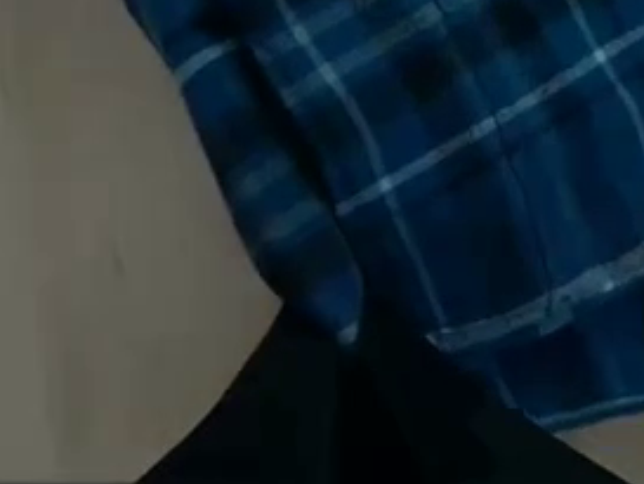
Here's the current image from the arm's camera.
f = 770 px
closer to viewer the point at [8, 12] vs the point at [461, 463]: the point at [461, 463]
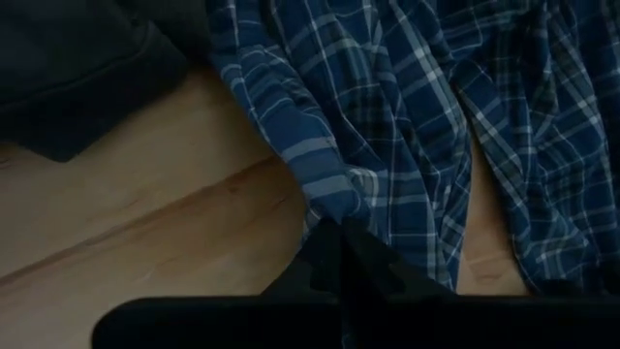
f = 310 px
closer to viewer the point at [94, 277] vs the point at [189, 79]: the point at [94, 277]
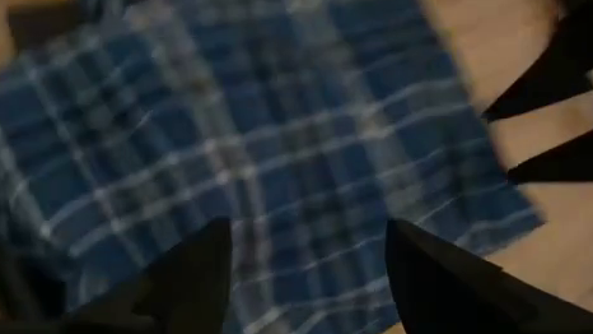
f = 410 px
closer to viewer the point at [28, 45] vs the point at [505, 23]: the point at [28, 45]
